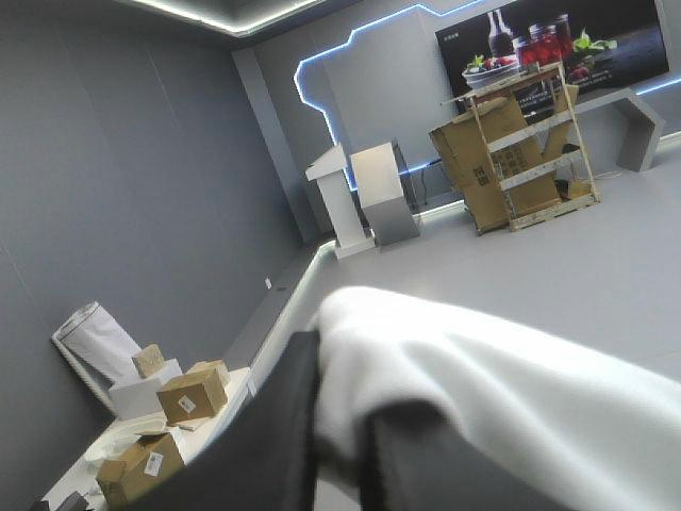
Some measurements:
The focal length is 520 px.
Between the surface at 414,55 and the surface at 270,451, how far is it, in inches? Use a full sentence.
A straight line from the surface at 270,451 to the surface at 414,55 would be 253.0 inches long.
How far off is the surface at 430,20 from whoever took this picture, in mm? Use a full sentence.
In this image, the depth of the surface at 430,20 is roughly 5967 millimeters.
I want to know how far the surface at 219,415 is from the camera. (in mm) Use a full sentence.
From the viewpoint of this photo, the surface at 219,415 is 2138 millimeters away.
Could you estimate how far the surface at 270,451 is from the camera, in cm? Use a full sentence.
The range from the camera to the surface at 270,451 is 7.1 centimeters.
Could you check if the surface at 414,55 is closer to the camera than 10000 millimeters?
yes
